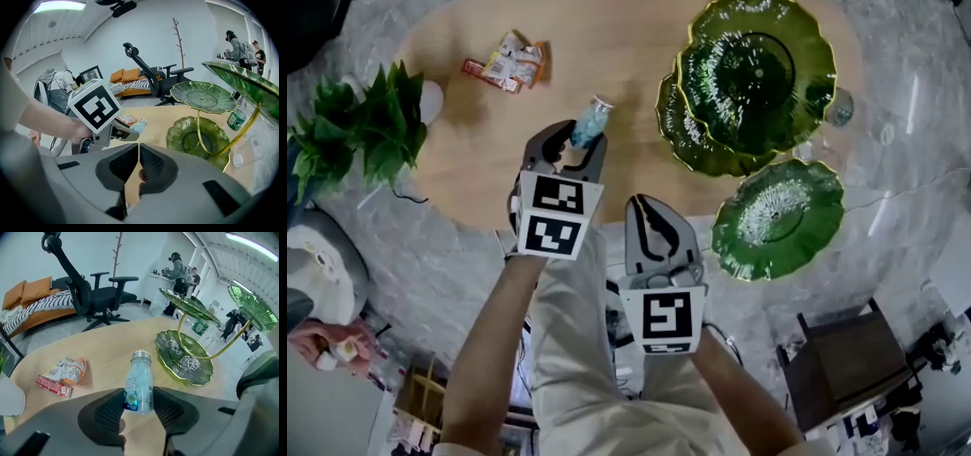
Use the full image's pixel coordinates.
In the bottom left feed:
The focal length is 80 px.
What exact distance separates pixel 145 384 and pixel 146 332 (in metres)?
0.27

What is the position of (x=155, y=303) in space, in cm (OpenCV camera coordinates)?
(32.5, -82.3, 149.2)

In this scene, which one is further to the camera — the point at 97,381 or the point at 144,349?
the point at 144,349

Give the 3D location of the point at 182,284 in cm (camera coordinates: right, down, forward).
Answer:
(89.0, -123.6, 129.1)

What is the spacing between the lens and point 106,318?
0.89 m

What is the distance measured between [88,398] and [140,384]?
60mm

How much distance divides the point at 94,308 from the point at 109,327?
0.41 meters

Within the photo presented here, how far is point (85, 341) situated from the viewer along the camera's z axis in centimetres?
23.1

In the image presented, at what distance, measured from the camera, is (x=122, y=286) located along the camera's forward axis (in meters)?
0.52

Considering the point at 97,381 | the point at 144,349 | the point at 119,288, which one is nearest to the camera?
the point at 97,381

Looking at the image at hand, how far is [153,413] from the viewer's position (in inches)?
5.28

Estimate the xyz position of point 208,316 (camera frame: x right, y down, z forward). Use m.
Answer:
(0.134, -0.055, 0.120)

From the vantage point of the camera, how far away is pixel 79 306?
1.741ft

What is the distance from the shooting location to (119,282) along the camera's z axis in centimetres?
48.5

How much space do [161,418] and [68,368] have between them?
7.55 inches

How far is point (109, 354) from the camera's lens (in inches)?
8.60

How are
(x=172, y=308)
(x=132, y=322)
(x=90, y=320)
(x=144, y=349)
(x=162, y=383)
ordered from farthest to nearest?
(x=172, y=308) → (x=90, y=320) → (x=132, y=322) → (x=144, y=349) → (x=162, y=383)

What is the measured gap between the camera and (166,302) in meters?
1.86

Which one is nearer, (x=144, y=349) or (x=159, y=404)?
(x=159, y=404)

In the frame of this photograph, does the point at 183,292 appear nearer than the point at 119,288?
No

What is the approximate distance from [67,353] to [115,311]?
54.52 inches

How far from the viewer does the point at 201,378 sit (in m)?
0.19

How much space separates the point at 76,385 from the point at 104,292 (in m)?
0.86
